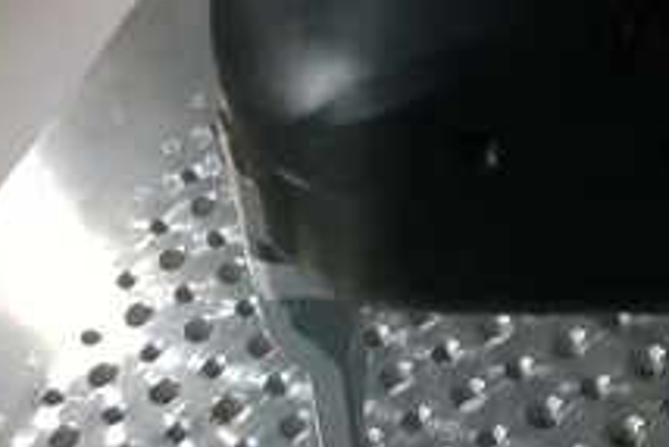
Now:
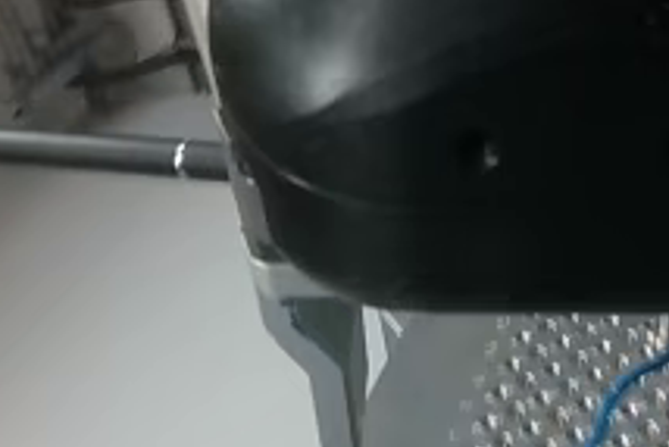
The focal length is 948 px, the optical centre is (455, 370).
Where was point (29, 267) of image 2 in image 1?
out of view
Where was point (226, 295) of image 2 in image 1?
out of view
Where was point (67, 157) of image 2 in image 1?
out of view
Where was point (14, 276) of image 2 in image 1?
out of view
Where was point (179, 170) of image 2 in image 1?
out of view
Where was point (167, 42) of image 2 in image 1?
out of view
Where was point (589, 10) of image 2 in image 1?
on the gripper
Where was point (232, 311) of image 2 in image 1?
out of view
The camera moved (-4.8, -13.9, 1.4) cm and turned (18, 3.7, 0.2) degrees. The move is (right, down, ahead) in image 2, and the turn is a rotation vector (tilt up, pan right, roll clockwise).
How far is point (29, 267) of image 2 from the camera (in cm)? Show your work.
Match in image 1: out of view, so can't triangulate
Depth ≈ 185.1 cm
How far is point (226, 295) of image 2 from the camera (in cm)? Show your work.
Match in image 1: out of view, so can't triangulate
Depth ≈ 170.2 cm
